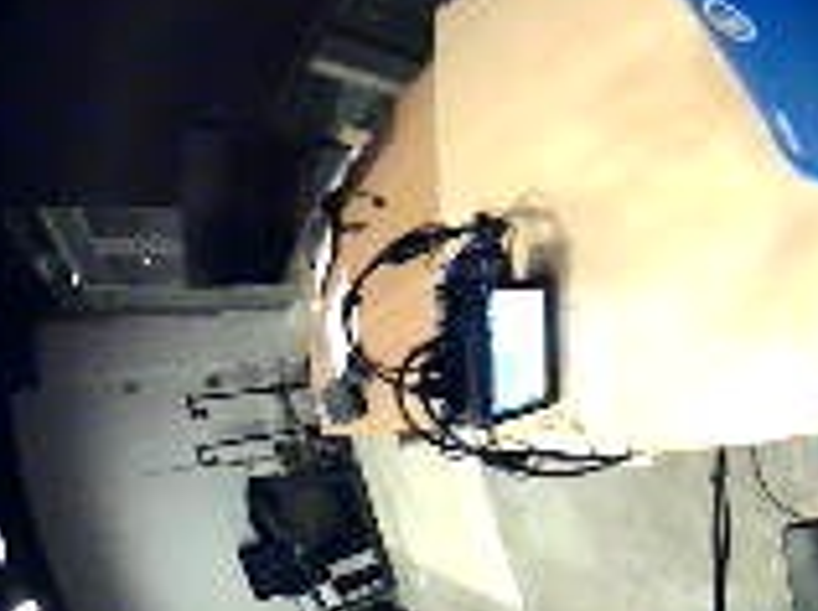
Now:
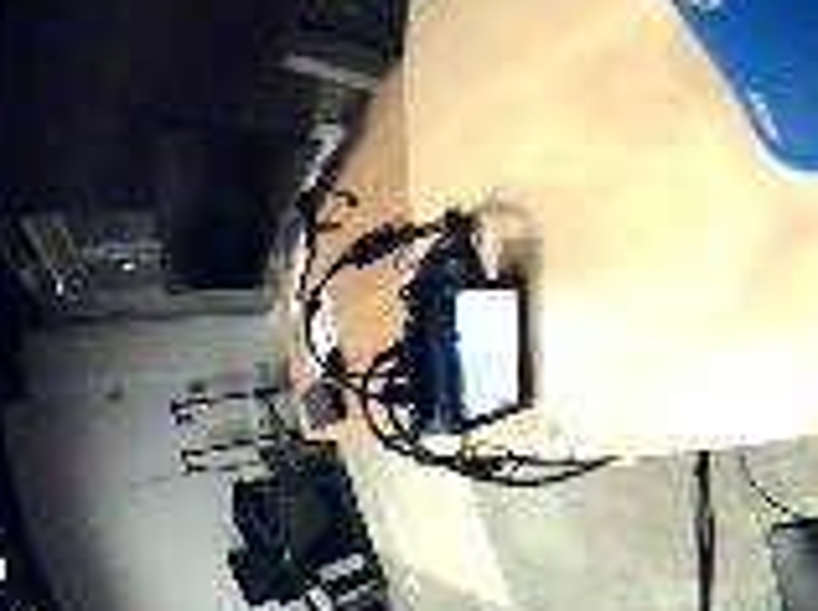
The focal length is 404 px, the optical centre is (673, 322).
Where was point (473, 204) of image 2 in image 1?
[504, 207]
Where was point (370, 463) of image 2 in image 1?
[385, 460]
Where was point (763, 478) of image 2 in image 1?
[776, 479]
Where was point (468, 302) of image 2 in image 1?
[499, 301]
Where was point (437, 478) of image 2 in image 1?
[450, 477]
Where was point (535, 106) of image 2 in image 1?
[566, 114]
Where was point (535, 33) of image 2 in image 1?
[565, 44]
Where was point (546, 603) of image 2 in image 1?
[554, 603]
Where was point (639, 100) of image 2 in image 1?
[667, 111]
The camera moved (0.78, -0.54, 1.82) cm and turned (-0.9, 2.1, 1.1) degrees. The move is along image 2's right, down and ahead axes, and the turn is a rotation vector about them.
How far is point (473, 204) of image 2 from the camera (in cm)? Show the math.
Same point in image 1: (504, 207)
Lens distortion: too large to triangulate
Depth ≈ 43.9 cm
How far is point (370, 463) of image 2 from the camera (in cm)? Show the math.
Same point in image 1: (385, 460)
Lens distortion: too large to triangulate
Depth ≈ 236.4 cm
